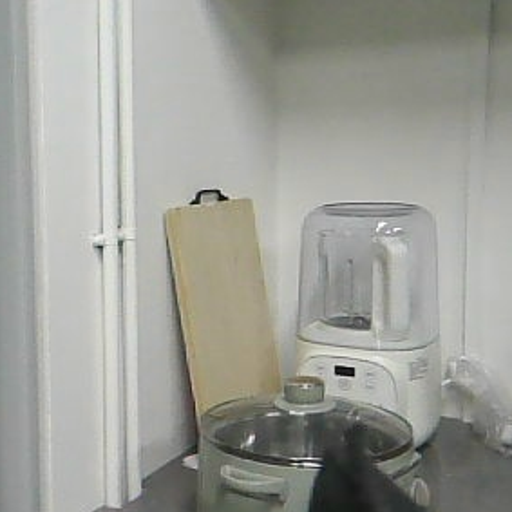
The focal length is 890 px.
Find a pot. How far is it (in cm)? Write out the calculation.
Location: (261, 444)
Edges: (198, 504), (404, 421)
Apparent size = √((404 - 198)² + (504 - 421)²) = 222 px
Real size ≈ 25.5 cm
Distance = focal length × real size / apparent size = 890 × 25.5 / 222 = 102.2 cm
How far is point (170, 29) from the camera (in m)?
1.287
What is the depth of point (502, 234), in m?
1.451
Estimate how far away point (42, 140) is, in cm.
105.6
